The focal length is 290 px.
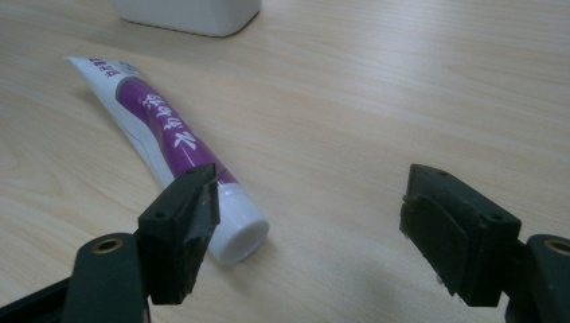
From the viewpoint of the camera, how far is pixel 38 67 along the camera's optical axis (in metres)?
0.25

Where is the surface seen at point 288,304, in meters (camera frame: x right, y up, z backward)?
(0.002, -0.062, -0.125)

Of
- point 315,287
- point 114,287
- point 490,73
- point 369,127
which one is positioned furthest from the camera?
point 490,73

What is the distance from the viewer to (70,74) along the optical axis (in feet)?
0.79

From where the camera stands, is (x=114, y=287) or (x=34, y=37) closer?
(x=114, y=287)

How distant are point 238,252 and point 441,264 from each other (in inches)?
3.13

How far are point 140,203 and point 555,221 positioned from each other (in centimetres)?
20.9

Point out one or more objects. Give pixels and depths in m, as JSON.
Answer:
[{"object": "toothpaste tube", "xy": [161, 137], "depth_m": 0.146}]

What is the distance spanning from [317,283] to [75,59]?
8.23 inches

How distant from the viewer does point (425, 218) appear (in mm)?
82

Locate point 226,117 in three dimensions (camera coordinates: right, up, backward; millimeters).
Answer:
(-39, 29, -196)

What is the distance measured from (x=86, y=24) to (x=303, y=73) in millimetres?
234

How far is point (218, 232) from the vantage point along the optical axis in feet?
0.39

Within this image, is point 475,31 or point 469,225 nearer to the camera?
point 469,225

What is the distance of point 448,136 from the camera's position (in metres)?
0.17

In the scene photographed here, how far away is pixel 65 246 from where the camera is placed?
0.15 m

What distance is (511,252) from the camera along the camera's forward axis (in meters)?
0.06

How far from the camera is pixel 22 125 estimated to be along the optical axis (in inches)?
8.16
